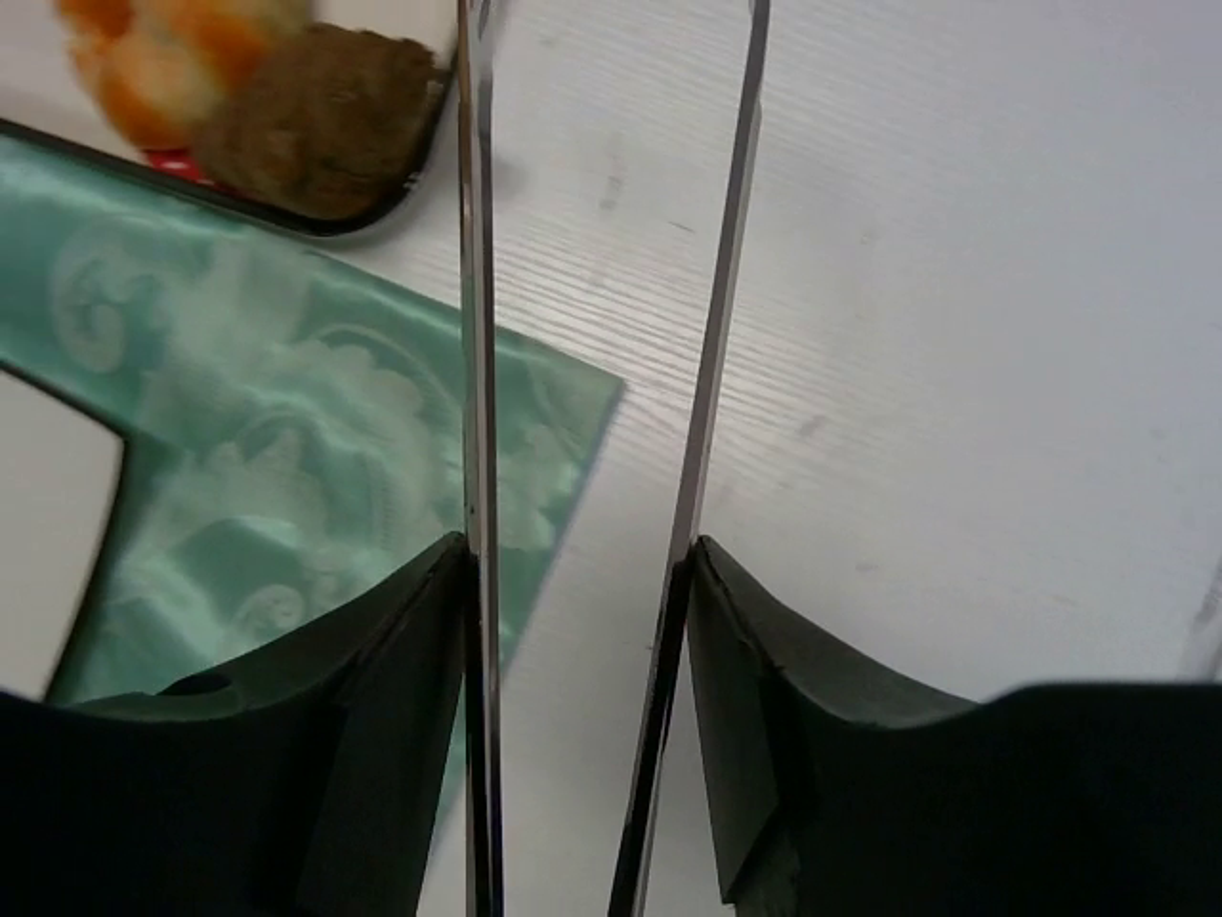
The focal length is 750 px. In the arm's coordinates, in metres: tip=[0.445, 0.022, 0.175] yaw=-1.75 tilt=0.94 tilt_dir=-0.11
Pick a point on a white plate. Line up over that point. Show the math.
White plate: at (62, 459)
Spot straight below the gripper: (632, 531)
Error right in the picture ~ -0.240 m
Error up in the picture ~ 0.029 m
Picture right, in the arm's axes = (cos(yaw), sin(yaw)) = (cos(-1.75), sin(-1.75)) = (-0.178, -0.984)
Picture up, in the arm's axes = (-sin(yaw), cos(yaw)) = (0.984, -0.178)
Move = error right * picture right + error up * picture up = -0.240 * (-0.178, -0.984) + 0.029 * (0.984, -0.178) = (0.071, 0.231) m
Goal = tip + move = (0.445, 0.022) + (0.071, 0.231) = (0.516, 0.253) m
Distance to move = sqrt(0.071**2 + 0.231**2) = 0.242 m
Lined up already (within 0.02 m)? 0.242 >= 0.02, so no
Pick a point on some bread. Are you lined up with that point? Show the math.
Bread: at (325, 132)
Spot straight below the gripper: (632, 531)
Error right in the picture ~ -0.102 m
Error up in the picture ~ 0.138 m
Picture right, in the arm's axes = (cos(yaw), sin(yaw)) = (cos(-1.75), sin(-1.75)) = (-0.178, -0.984)
Picture up, in the arm's axes = (-sin(yaw), cos(yaw)) = (0.984, -0.178)
Move = error right * picture right + error up * picture up = -0.102 * (-0.178, -0.984) + 0.138 * (0.984, -0.178) = (0.154, 0.076) m
Goal = tip + move = (0.445, 0.022) + (0.154, 0.076) = (0.599, 0.098) m
Distance to move = sqrt(0.154**2 + 0.076**2) = 0.172 m
Lined up (within 0.02 m)? 0.172 >= 0.02, so no
